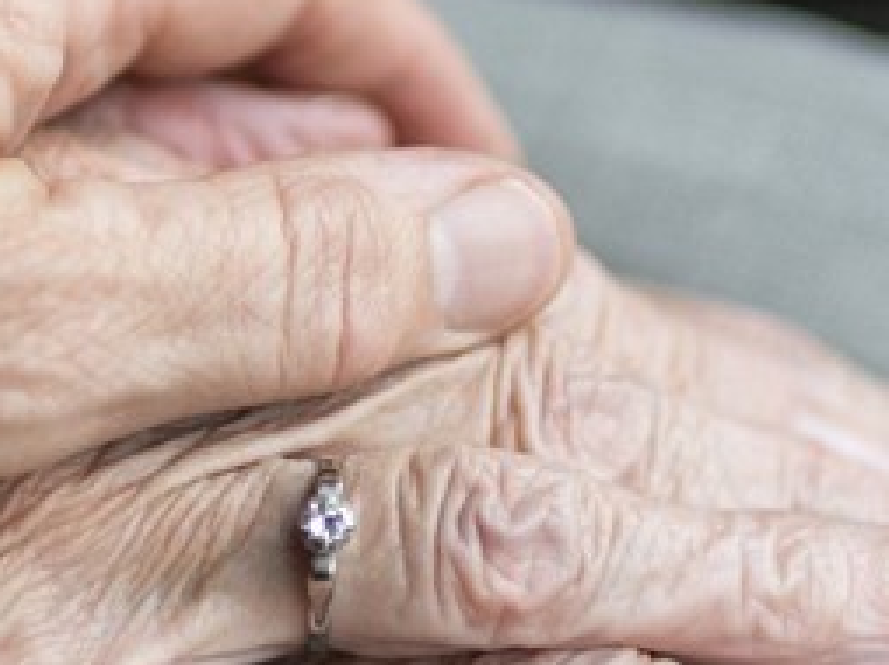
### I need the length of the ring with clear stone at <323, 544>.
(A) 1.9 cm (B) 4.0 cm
(A)

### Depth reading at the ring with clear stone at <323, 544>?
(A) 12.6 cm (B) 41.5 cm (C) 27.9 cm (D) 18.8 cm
(B)

